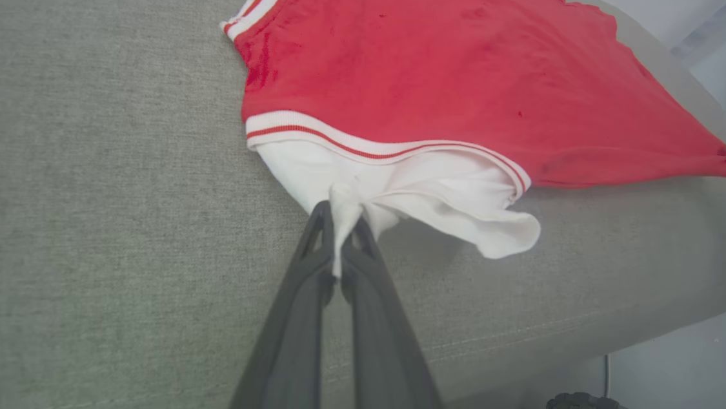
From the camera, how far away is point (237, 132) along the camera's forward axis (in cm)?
16.7

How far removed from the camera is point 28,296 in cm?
11.6

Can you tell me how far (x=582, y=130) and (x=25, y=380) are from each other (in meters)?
0.371

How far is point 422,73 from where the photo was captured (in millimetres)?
226

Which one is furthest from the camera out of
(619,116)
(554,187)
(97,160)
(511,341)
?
(619,116)

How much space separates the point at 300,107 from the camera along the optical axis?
17.1 centimetres

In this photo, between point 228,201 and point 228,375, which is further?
point 228,201

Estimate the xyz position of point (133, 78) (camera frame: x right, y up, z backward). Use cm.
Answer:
(-12.4, 6.8, -15.9)

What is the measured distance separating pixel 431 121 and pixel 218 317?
16.7 centimetres

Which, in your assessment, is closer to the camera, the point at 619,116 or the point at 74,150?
the point at 74,150

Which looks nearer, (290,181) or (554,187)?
(290,181)

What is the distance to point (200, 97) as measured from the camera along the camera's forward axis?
167 mm

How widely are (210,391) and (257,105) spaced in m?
0.134

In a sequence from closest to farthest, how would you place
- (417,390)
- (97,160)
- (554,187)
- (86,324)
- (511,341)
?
(417,390) < (86,324) < (97,160) < (511,341) < (554,187)

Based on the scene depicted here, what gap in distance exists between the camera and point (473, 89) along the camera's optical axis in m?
0.238

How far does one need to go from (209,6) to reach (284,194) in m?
0.145

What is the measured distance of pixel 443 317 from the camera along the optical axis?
0.172 m

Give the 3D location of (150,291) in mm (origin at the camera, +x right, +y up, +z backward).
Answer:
(-91, -37, -130)

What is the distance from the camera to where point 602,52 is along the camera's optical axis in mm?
347

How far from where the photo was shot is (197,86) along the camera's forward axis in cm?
16.9

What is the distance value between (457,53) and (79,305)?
28.2 cm

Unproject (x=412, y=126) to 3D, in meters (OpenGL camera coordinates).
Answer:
(0.032, 0.049, -0.199)

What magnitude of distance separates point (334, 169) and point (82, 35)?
16.4 centimetres
